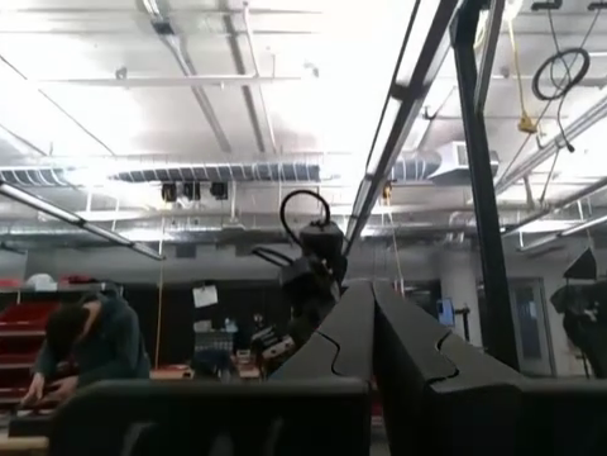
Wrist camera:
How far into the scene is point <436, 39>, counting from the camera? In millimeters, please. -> About 1682 millimeters.
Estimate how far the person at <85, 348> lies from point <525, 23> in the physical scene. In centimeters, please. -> Around 333.1 centimeters.
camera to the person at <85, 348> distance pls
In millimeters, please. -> The person at <85, 348> sits about 2466 millimeters away.
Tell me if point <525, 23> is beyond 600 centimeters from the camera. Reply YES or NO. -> NO.
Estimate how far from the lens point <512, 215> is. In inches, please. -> It's about 198.6 inches away.
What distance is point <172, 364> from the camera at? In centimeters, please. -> Around 516.6 centimeters.
